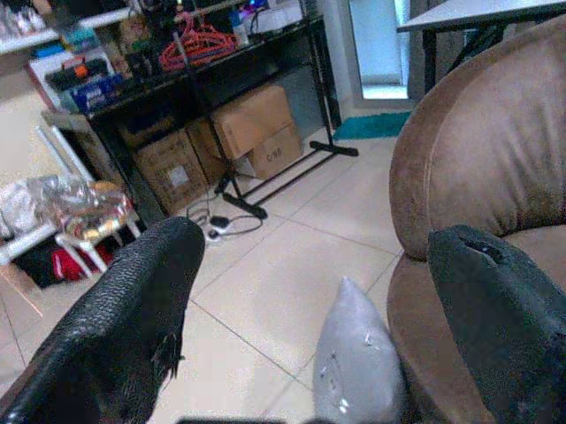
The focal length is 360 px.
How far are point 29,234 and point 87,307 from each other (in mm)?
1903

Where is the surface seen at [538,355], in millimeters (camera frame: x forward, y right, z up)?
(62, 43, -25)

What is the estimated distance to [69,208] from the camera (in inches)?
54.48

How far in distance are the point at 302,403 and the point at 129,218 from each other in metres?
1.06

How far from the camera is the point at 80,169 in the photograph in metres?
1.67

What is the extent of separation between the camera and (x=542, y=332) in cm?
6.4

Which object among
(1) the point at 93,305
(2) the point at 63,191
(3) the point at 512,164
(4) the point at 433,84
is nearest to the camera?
(1) the point at 93,305

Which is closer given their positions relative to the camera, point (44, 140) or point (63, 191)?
point (63, 191)

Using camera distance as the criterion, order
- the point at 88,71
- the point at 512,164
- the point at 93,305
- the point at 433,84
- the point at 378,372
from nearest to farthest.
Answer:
the point at 93,305, the point at 378,372, the point at 512,164, the point at 433,84, the point at 88,71

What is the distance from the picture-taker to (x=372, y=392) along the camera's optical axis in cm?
53.7

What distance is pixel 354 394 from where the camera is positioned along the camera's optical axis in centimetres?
56.1

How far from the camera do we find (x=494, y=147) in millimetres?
644

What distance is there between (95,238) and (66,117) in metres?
0.53

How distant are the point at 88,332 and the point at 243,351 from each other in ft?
3.69

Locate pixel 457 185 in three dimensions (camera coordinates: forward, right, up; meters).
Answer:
(0.630, 0.301, 0.047)

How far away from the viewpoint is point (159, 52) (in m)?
1.58

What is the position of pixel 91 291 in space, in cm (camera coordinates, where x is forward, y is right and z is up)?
(6.7, -3.7, -1.5)

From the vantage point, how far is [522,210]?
2.273 ft

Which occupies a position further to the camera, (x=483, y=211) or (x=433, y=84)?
(x=433, y=84)

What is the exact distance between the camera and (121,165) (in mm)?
1447

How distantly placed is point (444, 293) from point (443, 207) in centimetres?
58.6

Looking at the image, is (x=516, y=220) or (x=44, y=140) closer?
(x=516, y=220)

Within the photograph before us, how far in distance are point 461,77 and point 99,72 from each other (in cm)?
166.0
